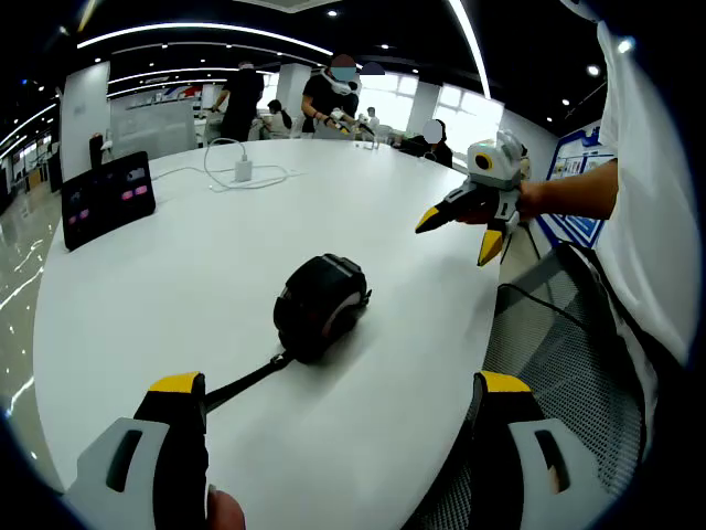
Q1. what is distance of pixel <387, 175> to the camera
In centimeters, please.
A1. Around 85.2 cm.

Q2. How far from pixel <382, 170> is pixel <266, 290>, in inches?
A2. The distance is about 31.7 in.

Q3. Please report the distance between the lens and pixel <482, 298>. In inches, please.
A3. Depth: 13.1 in.

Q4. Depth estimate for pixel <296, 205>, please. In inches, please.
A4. Looks like 17.9 in.

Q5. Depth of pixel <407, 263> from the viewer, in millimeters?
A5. Around 368 mm.

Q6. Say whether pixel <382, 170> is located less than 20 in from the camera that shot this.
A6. no

